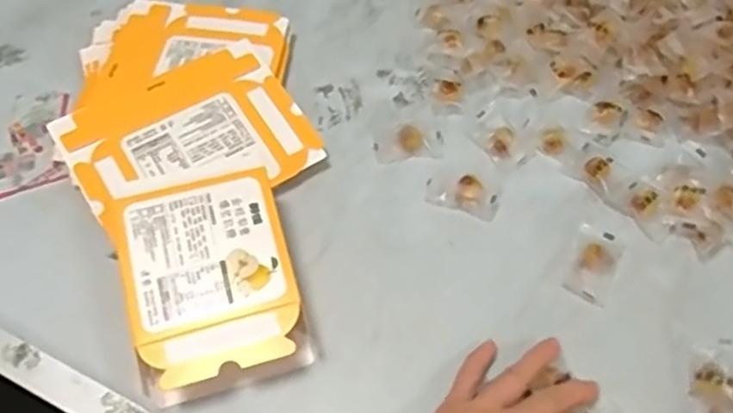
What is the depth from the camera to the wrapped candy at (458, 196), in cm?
52.2
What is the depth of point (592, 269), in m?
0.48
